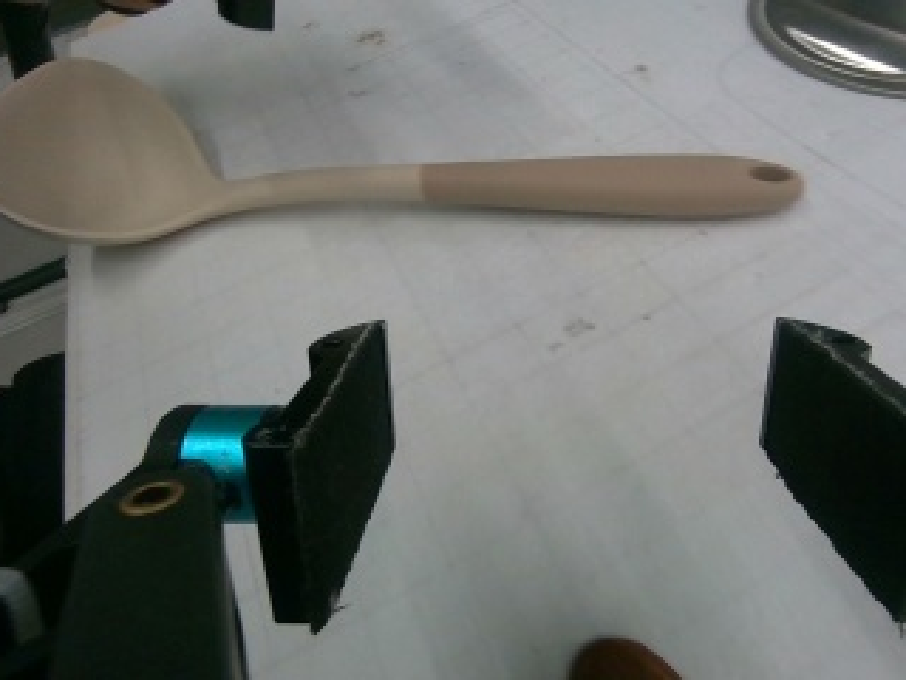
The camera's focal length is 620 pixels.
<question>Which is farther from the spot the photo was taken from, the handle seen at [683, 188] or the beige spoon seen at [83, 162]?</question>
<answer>It's the beige spoon.</answer>
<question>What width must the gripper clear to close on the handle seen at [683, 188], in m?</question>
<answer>Roughly 0.019 m.</answer>
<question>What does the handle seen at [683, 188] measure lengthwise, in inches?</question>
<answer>5.1 in or so.</answer>
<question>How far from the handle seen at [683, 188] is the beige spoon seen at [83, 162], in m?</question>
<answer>Looks like 0.245 m.</answer>
